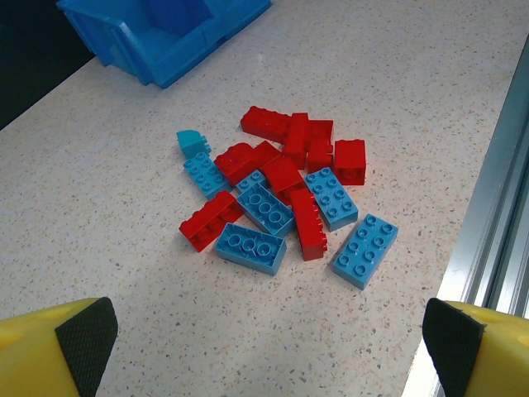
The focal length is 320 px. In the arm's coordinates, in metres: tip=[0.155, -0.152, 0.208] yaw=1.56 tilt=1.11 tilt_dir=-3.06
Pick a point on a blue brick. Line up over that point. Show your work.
Blue brick: pixel (259, 251)
Where the gripper would land: (314, 387)
Error right in the picture ≈ -0.043 m
Error up in the picture ≈ 0.114 m
Picture right, in the arm's axes = (cos(yaw), sin(yaw)) = (cos(1.56), sin(1.56)) = (0.011, 1.000)
Picture up, in the arm's axes = (-sin(yaw), cos(yaw)) = (-1.000, 0.011)
Move = error right · picture right + error up · picture up = -0.043 · (0.011, 1.000) + 0.114 · (-1.000, 0.011) = (-0.114, -0.042) m
Target = tip + move = (0.155, -0.152) + (-0.114, -0.042) = (0.041, -0.194) m
Length of the move = √((-0.114)² + (-0.042)²) = 0.121 m
Lined up to begin with (within 0.02 m)? 0.121 ≥ 0.02, so no
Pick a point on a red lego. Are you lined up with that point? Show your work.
Red lego: pixel (207, 223)
Where the gripper would land: (314, 387)
Error right in the picture ≈ -0.095 m
Error up in the picture ≈ 0.141 m
Picture right, in the arm's axes = (cos(yaw), sin(yaw)) = (cos(1.56), sin(1.56)) = (0.011, 1.000)
Picture up, in the arm's axes = (-sin(yaw), cos(yaw)) = (-1.000, 0.011)
Move = error right · picture right + error up · picture up = -0.095 · (0.011, 1.000) + 0.141 · (-1.000, 0.011) = (-0.142, -0.093) m
Target = tip + move = (0.155, -0.152) + (-0.142, -0.093) = (0.013, -0.245) m
Length of the move = √((-0.142)² + (-0.093)²) = 0.170 m
Lined up (within 0.02 m)? 0.170 ≥ 0.02, so no
